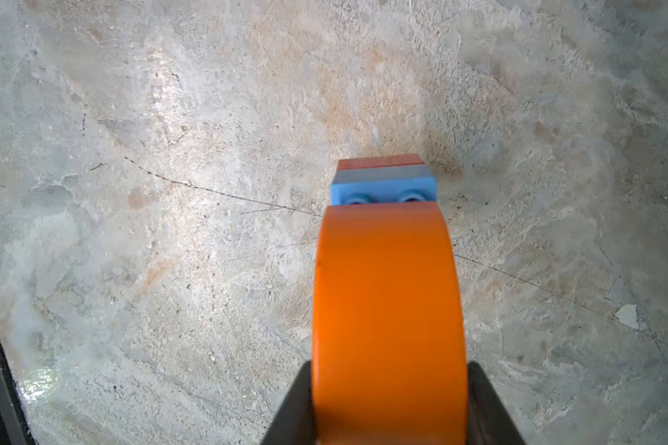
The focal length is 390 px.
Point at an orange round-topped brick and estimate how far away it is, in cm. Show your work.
Location: (387, 305)
Edges: (312, 343), (463, 335)
Span in pixels = sqrt((463 - 312)^2 + (343 - 335)^2) = 151 px
True span ≈ 3.1 cm
Distance from the camera = focal length * true span / span in pixels = 390 * 3.1 / 151 = 8.0 cm
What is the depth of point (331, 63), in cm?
21.8
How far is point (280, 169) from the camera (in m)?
0.226
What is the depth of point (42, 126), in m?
0.210
